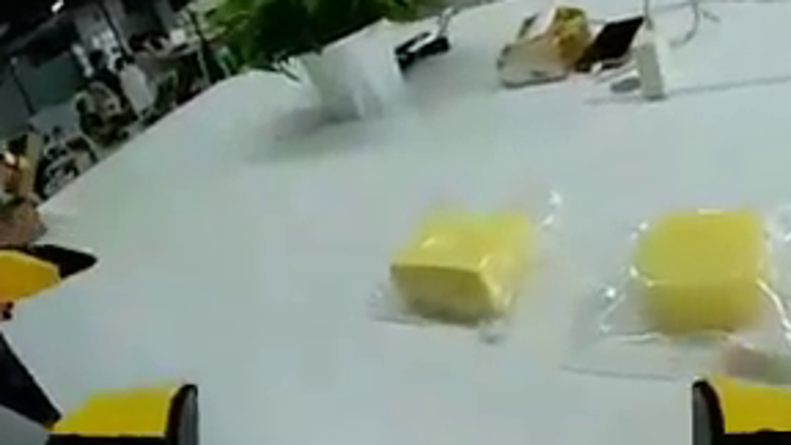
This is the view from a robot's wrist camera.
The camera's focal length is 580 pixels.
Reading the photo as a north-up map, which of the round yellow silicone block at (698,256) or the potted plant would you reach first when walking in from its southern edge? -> The round yellow silicone block.
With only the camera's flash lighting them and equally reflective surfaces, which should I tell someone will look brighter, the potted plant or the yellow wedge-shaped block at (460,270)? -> The yellow wedge-shaped block.
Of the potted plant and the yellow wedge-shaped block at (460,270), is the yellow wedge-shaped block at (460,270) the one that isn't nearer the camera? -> No.
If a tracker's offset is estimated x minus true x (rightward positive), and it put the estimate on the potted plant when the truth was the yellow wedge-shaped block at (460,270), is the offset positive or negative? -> Negative.
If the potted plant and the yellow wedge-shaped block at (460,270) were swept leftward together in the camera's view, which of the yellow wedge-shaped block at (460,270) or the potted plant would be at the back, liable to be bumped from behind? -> The yellow wedge-shaped block.
